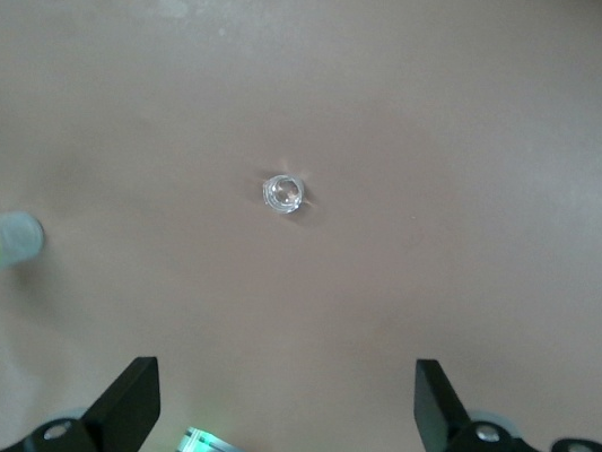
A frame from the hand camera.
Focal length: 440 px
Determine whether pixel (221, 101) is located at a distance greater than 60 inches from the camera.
No.
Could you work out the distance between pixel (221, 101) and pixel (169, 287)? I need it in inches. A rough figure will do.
approx 11 inches
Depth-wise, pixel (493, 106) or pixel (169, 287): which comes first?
Pixel (493, 106), it seems.
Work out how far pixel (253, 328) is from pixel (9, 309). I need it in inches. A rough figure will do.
Somewhere around 15 inches.
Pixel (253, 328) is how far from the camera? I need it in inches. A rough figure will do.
I'd estimate 26 inches.
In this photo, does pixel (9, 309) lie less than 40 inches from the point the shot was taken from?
Yes.
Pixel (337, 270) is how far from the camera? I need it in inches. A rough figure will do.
The camera is 25 inches from pixel (337, 270).
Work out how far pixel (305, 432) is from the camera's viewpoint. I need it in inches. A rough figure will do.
Approximately 27 inches.
